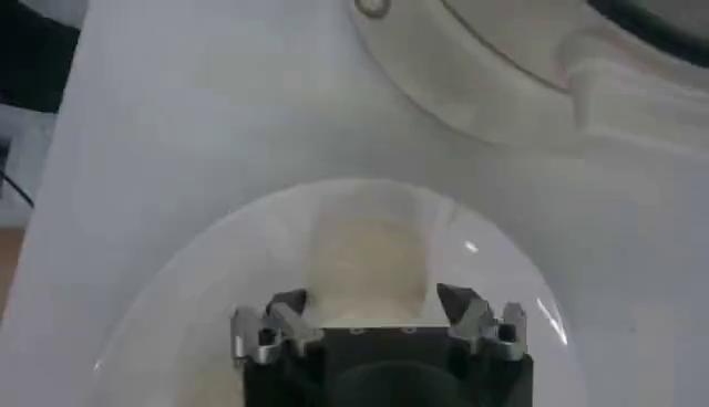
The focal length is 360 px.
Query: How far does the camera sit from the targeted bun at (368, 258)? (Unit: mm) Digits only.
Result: 233
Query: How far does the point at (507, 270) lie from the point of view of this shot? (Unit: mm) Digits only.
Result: 247
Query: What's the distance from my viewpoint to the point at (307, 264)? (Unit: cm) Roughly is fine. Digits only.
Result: 23
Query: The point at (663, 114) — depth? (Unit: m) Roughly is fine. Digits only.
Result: 0.14
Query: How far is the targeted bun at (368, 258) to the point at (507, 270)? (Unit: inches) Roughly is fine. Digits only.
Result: 4
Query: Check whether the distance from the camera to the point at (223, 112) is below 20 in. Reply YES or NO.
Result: YES.
